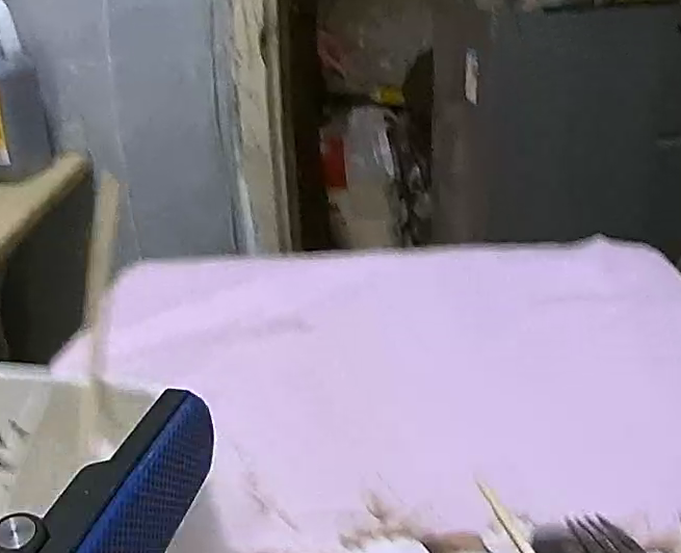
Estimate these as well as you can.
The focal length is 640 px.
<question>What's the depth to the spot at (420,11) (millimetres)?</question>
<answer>1884 millimetres</answer>
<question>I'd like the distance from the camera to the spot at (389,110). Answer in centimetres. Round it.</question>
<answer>180 centimetres</answer>
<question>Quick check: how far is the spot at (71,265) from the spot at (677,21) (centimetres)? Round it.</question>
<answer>115 centimetres</answer>
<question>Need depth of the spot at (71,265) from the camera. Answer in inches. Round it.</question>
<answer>35 inches</answer>
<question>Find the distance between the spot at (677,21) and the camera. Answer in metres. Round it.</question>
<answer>1.04 metres</answer>
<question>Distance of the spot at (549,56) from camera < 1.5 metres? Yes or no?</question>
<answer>Yes</answer>
